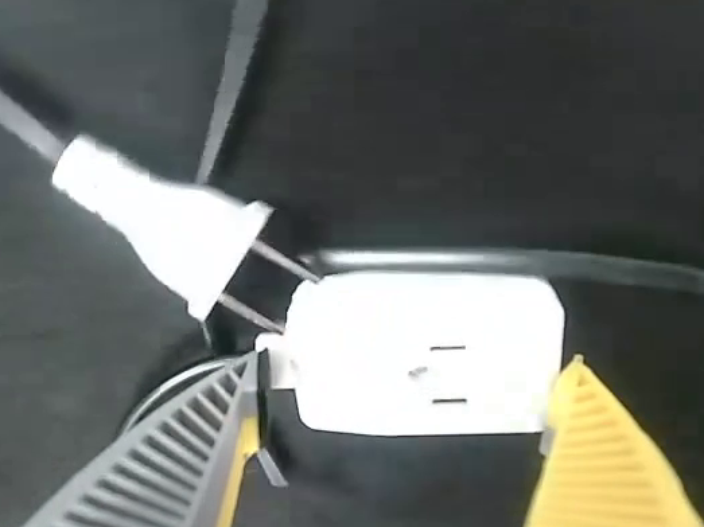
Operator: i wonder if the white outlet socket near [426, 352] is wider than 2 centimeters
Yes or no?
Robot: Yes.
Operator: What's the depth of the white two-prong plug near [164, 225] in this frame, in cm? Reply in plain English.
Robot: I'd say 11.1 centimeters.
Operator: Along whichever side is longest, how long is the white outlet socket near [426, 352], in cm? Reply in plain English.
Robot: It measures roughly 5.4 centimeters.
